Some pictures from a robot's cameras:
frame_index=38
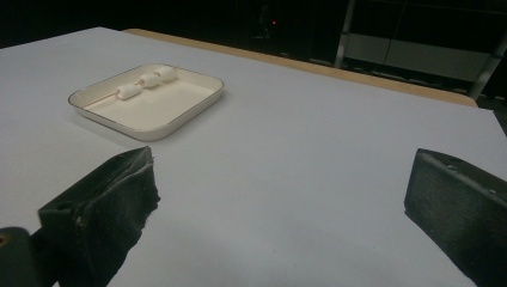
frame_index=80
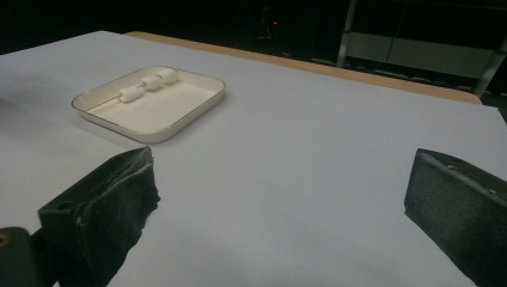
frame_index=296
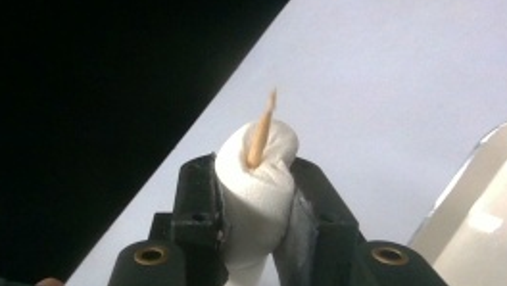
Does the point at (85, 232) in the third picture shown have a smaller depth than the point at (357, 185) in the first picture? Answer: No
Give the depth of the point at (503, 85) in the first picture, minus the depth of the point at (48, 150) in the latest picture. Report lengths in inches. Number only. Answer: 20.8
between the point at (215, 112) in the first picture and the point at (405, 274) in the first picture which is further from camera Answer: point at (215, 112) in the first picture
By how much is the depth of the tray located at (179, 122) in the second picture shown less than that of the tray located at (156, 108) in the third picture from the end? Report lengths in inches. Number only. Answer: 1.9
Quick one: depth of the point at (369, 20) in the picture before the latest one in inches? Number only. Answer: 59.9
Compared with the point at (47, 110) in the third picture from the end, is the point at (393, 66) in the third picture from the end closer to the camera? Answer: No
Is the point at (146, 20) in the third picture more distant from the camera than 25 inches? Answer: Yes
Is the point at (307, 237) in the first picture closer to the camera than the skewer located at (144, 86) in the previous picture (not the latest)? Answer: Yes
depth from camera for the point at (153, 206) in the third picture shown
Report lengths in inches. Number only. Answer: 17.7
